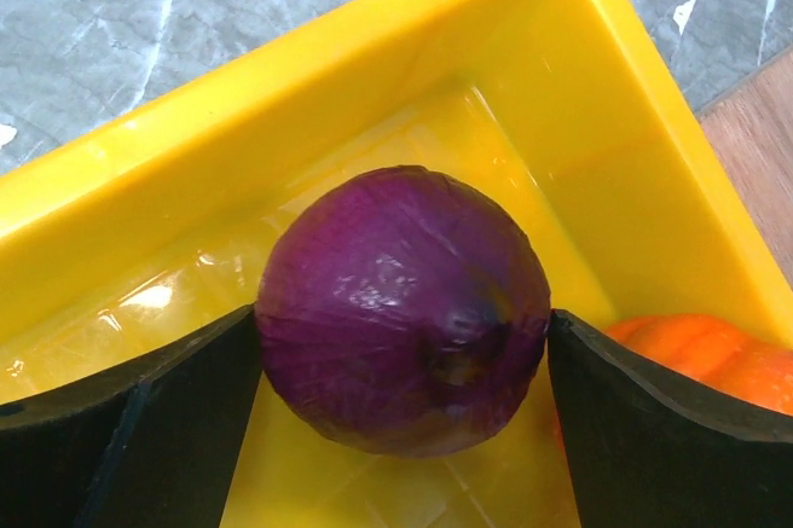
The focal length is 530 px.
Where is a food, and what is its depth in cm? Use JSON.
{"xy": [400, 308], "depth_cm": 10.5}
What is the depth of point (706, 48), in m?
0.226
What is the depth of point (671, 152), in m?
0.140
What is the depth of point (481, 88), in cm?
17.7
